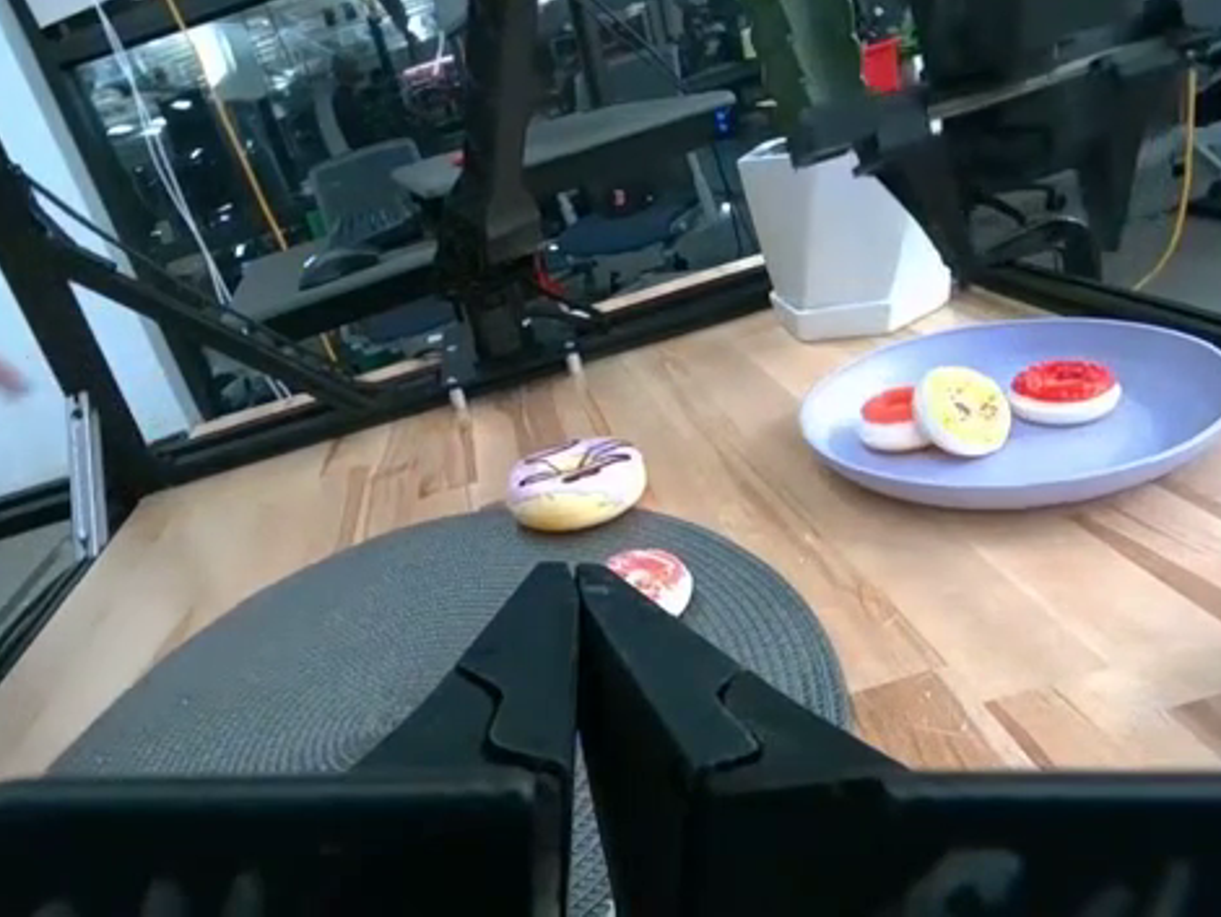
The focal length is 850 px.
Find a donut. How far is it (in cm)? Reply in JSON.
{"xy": [580, 479], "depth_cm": 47.3}
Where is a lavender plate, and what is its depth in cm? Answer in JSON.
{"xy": [1170, 435], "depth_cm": 38.6}
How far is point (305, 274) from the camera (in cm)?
122.4
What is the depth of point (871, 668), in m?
0.324
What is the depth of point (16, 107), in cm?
304.4
